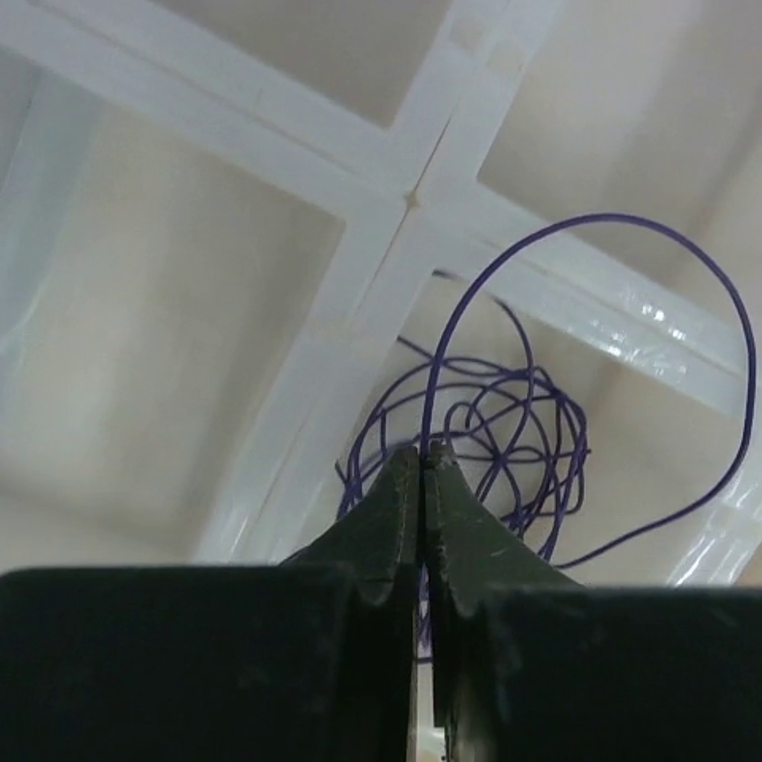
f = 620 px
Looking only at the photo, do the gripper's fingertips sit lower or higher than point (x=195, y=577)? Higher
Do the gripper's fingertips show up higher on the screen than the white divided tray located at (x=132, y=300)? No
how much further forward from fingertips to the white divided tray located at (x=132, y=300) 72 millimeters
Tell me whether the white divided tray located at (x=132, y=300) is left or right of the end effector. Left
